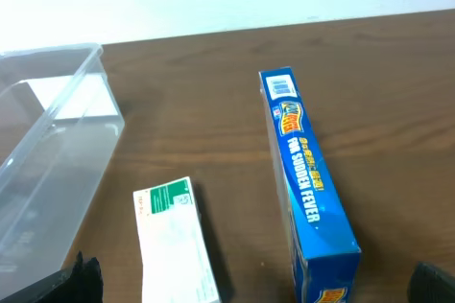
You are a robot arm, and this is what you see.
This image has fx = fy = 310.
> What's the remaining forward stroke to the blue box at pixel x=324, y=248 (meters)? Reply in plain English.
The along-axis distance from the fingertips to the blue box at pixel x=324, y=248 works out to 0.034 meters.
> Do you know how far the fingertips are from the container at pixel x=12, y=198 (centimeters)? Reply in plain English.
The container at pixel x=12, y=198 lies roughly 20.2 centimeters from the fingertips.
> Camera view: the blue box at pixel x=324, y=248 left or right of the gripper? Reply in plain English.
With respect to the fingers, the blue box at pixel x=324, y=248 is located on the right.
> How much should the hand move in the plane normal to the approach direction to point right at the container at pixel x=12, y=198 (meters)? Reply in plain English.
To line the gripper up with the container at pixel x=12, y=198 in its own frame, it should move 0.165 meters to the left and 0.033 meters down.
